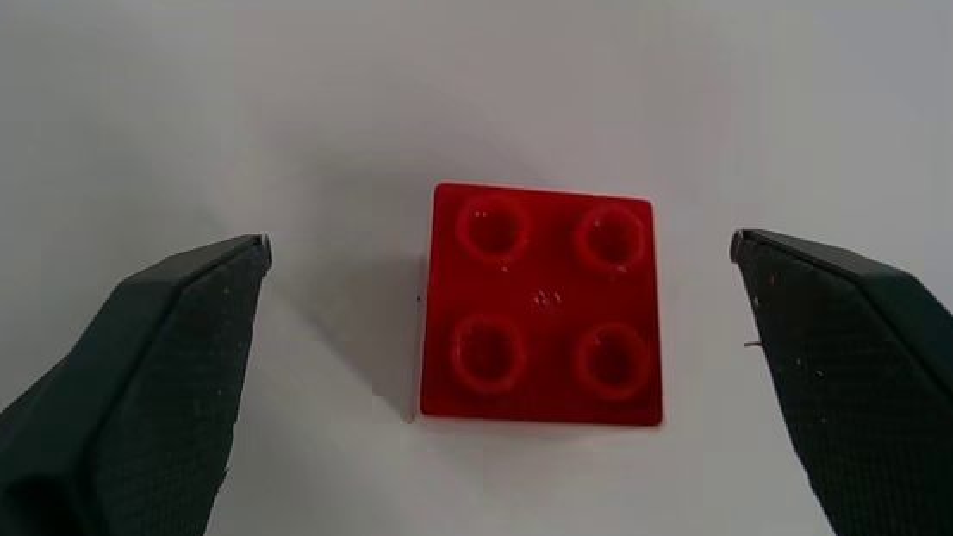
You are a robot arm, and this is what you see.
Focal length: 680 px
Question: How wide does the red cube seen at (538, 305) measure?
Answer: About 3.3 cm

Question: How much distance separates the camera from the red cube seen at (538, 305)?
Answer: About 9.6 cm

